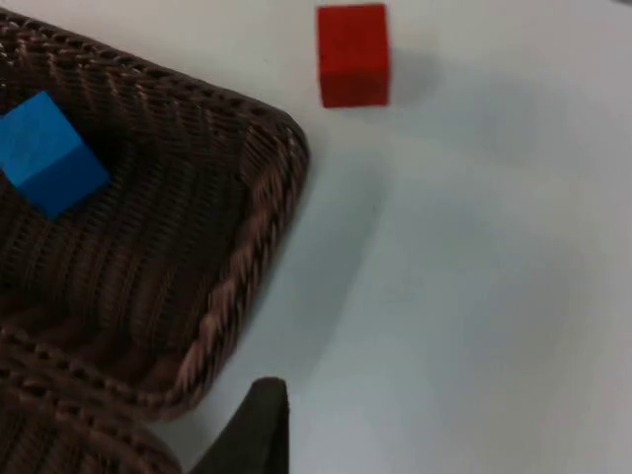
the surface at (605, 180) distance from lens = 41.4 centimeters
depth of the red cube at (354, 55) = 39.8 centimeters
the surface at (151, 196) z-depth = 41.7 centimeters
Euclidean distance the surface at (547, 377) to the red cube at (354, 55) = 24.1 centimeters
